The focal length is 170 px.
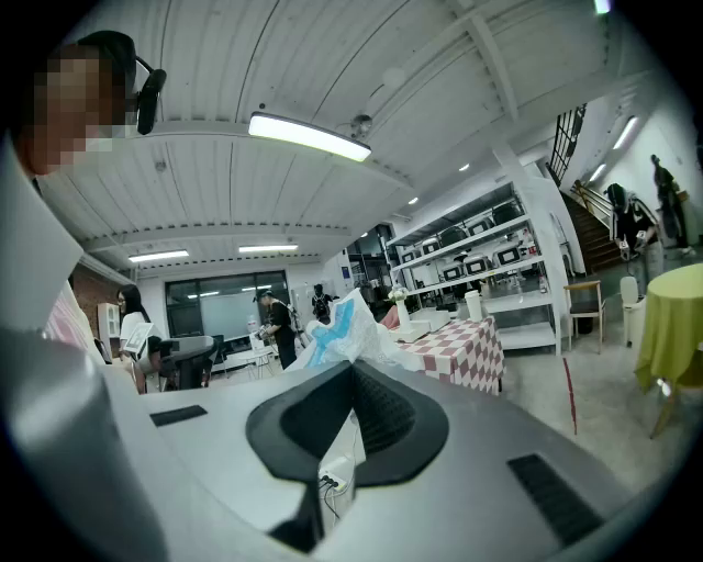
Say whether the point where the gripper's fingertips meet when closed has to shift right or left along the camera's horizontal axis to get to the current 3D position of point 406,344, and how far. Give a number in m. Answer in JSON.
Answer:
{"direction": "right", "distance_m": 0.330}

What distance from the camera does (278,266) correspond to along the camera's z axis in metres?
4.920

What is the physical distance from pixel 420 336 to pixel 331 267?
17.055ft

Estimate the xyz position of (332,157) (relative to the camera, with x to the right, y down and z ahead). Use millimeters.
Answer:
(-242, -1406, 1662)

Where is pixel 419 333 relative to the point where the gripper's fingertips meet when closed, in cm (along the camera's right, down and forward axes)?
(41.2, 28.2, 85.0)

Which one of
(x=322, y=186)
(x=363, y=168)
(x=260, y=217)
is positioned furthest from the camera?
(x=260, y=217)

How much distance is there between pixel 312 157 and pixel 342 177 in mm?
620

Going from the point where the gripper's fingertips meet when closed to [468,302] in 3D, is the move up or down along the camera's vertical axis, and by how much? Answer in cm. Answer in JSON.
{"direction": "down", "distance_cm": 9.6}

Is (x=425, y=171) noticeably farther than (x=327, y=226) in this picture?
No

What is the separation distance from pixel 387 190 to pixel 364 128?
145.9 centimetres

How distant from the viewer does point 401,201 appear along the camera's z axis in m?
2.988

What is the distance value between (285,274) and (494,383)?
5.490 m

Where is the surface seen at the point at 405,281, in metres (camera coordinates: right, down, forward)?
(2.741, 0.139, 8.408)

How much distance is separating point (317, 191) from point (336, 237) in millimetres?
1845

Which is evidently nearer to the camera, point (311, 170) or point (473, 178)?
point (311, 170)

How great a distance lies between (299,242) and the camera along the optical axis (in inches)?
168.14

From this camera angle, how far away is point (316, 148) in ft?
4.960

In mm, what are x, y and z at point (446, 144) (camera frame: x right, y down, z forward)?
(1399, -2022, 1886)

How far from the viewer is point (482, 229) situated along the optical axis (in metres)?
1.665

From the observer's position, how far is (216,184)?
5.476ft

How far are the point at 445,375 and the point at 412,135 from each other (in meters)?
2.592

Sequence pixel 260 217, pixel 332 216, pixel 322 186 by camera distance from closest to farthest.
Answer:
pixel 322 186 < pixel 260 217 < pixel 332 216

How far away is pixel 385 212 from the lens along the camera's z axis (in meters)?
3.324

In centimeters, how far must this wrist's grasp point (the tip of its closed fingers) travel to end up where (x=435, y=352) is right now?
76.4

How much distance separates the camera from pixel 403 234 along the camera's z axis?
7.997 feet

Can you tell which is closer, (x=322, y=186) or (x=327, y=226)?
(x=322, y=186)

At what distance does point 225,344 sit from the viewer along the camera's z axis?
3.785m
